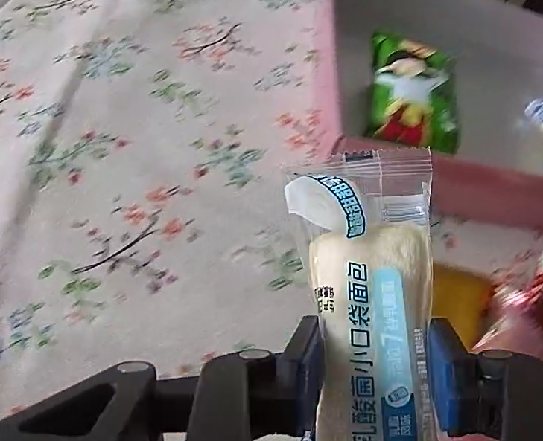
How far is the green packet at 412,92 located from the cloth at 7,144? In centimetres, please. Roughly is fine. approx 22 cm
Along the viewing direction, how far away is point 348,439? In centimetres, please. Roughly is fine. 13 cm or so.
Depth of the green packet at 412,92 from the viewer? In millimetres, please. Around 284 mm.
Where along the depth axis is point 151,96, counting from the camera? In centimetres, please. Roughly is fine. Roughly 31 cm.
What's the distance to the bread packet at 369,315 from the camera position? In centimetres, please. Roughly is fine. Around 14 cm.
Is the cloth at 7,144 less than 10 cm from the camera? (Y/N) N
